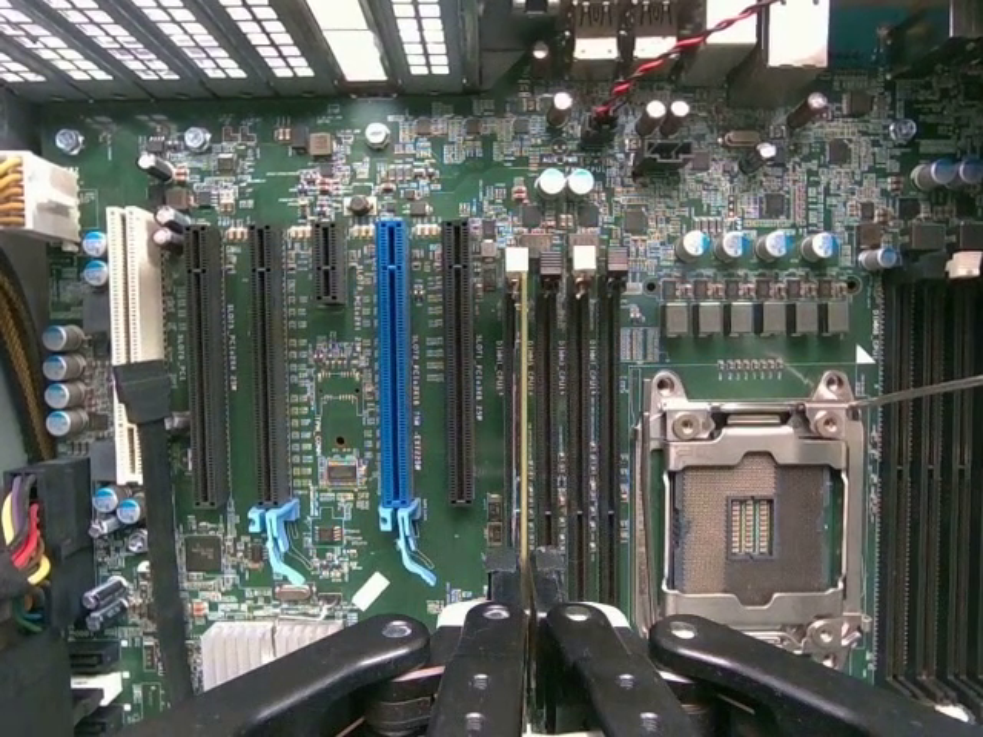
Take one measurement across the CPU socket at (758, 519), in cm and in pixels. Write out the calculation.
True size ≈ 7.6 cm
Edges: (636, 519), (863, 519)
Size in pixels = 863 − 636 = 227 px
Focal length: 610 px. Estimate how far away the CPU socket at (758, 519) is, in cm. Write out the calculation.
Distance = focal length × true size ÷ size in pixels = 610 × 7.6 ÷ 227 = 20.4 cm
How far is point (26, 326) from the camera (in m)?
0.188
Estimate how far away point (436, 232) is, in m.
0.198
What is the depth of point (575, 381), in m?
0.198
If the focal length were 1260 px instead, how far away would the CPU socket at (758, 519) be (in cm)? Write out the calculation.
Distance = focal length × true size ÷ size in pixels = 1260 × 7.6 ÷ 227 = 42.2 cm
